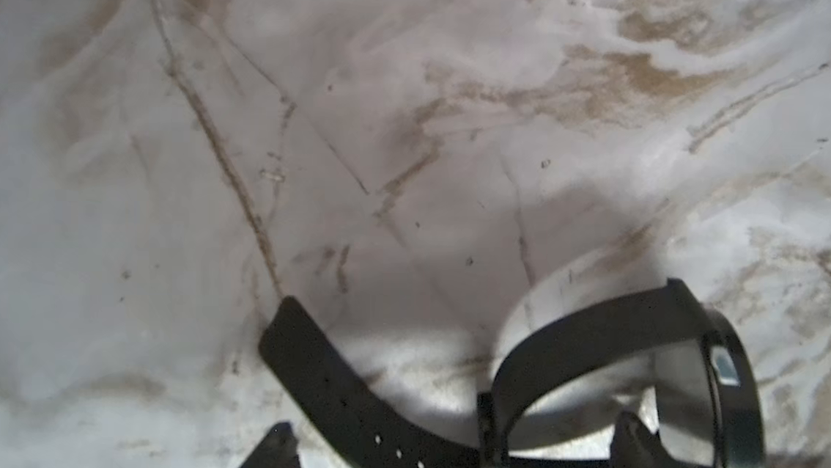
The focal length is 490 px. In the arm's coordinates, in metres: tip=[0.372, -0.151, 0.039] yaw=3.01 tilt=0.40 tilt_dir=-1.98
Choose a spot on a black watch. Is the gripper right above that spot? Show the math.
Black watch: pixel (396, 431)
Where the gripper would land: (432, 373)
Gap right in the picture ≈ -0.010 m
Gap up in the picture ≈ -0.011 m
Picture right, in the arm's axes = (cos(yaw), sin(yaw)) = (cos(3.01), sin(3.01)) = (-0.991, 0.131)
Picture up, in the arm's axes = (-sin(yaw), cos(yaw)) = (-0.131, -0.991)
Move = gap right * picture right + gap up * picture up = -0.010 * (-0.991, 0.131) + (-0.011) * (-0.131, -0.991) = (0.011, 0.010) m
Goal = tip + move = (0.372, -0.151) + (0.011, 0.010) = (0.383, -0.141) m
Length of the move = sqrt(0.011^2 + 0.010^2) = 0.015 m
Lined up (within 0.02 m)? 0.015 < 0.02, so yes
